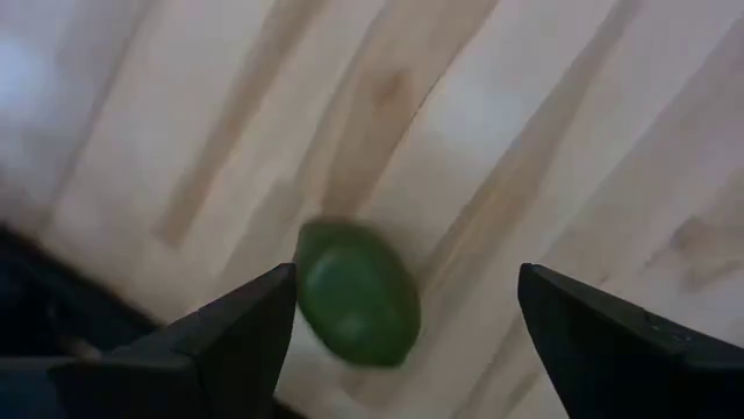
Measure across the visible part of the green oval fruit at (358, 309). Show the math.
Actual size ≈ 6.3 cm
Endpoints: (352, 223), (362, 365)
Apparent size = sqrt((362 - 352)^2 + (365 - 223)^2) = 142 px
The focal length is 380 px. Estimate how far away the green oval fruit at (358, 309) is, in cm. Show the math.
Distance from the camera = focal length * actual size / apparent size = 380 * 6.3 / 142 = 16.9 cm
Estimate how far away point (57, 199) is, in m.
0.208
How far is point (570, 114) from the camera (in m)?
0.175
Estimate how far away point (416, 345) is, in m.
0.207
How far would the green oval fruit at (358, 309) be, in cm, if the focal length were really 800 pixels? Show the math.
Distance from the camera = focal length * actual size / apparent size = 800 * 6.3 / 142 = 35.5 cm
